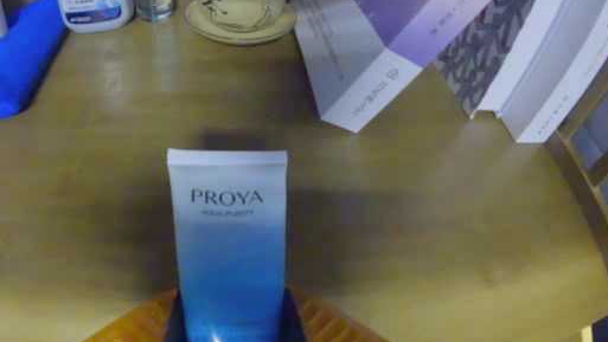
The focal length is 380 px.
The z-distance from the camera to the saucer at (241, 34) is 10.1 inches.
distance from the white-and-blue cosmetic tube at (228, 269) to the surface at (213, 78) is roughly 6.7 inches
In camera coordinates, the wooden countertop at (38, 221) has a depth of 6.2 inches.
Measured point to point, the surface at (359, 246) and the wooden countertop at (38, 221) are 6.4 inches apart.
Along the camera's viewing axis, the surface at (88, 95) is 8.6 inches out.
Weighing the surface at (474, 144) against the white-and-blue cosmetic tube at (228, 269) for camera distance, the nearer is the white-and-blue cosmetic tube at (228, 269).
